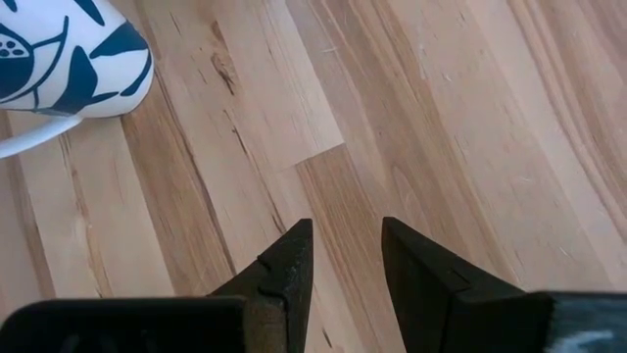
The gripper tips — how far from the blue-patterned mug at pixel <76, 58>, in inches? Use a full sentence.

The separation between the fingertips and the blue-patterned mug at pixel <76, 58> measures 6.0 in.

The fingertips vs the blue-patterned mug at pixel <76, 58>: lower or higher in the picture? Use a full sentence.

In the picture, the fingertips appear lower than the blue-patterned mug at pixel <76, 58>.

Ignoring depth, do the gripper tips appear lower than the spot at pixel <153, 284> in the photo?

No.

